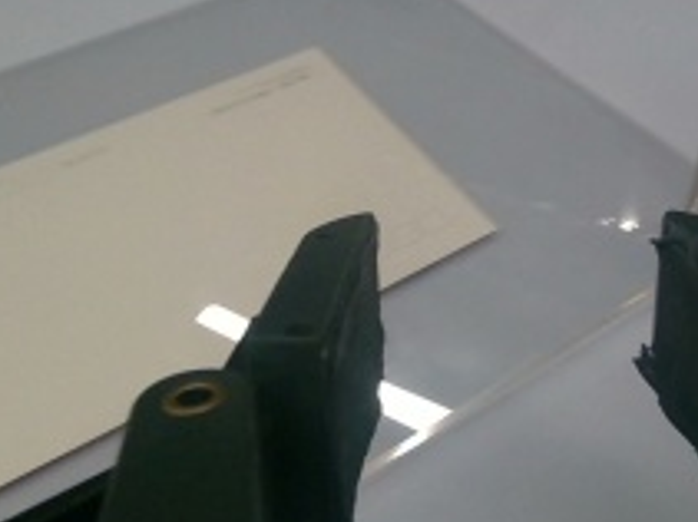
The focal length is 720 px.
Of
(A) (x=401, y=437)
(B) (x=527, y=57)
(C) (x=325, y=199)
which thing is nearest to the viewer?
(A) (x=401, y=437)

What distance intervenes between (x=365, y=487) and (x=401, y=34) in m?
0.196

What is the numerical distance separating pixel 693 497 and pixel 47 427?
15.7 centimetres

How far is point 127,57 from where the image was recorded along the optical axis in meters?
0.313

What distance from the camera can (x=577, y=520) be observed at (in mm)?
156

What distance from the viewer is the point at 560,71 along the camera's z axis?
0.869 ft

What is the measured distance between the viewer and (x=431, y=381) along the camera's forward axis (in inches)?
7.29

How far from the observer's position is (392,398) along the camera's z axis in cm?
18.4

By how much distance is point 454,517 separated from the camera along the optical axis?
0.161 m

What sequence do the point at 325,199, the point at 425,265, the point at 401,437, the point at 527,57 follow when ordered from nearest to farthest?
the point at 401,437 → the point at 425,265 → the point at 325,199 → the point at 527,57

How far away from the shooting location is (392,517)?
16.4 centimetres

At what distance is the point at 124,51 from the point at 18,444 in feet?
0.596

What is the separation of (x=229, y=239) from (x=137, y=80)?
106mm

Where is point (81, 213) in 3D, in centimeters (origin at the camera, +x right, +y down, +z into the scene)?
(-8.6, -1.6, 25.0)

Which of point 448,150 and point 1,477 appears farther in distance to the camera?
point 448,150

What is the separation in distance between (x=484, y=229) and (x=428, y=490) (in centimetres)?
8.3

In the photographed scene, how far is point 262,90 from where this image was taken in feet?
0.926

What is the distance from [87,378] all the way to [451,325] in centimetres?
9.8

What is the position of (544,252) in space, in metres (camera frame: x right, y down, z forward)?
(0.058, -0.002, 0.207)

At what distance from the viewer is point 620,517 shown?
0.154m

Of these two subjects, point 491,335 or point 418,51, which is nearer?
point 491,335

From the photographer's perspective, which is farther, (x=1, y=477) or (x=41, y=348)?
(x=41, y=348)

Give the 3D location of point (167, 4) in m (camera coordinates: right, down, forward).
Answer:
(-0.082, -0.119, 0.340)
